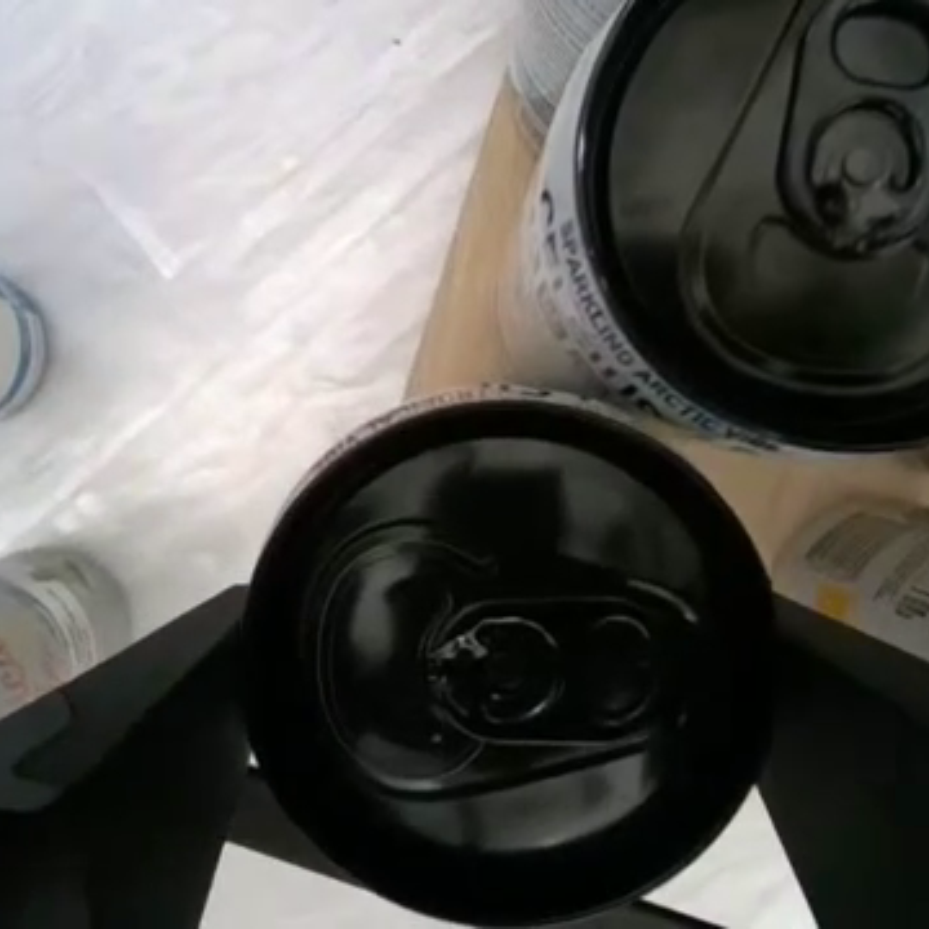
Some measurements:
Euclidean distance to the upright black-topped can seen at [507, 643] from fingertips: 1.9 cm.
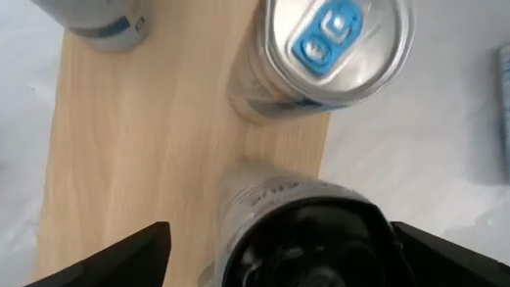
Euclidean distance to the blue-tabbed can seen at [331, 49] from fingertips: 6.4 cm.
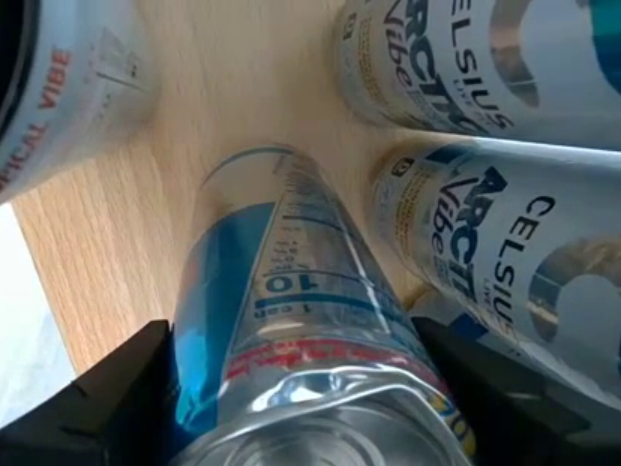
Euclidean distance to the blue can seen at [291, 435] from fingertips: 4.0 cm.
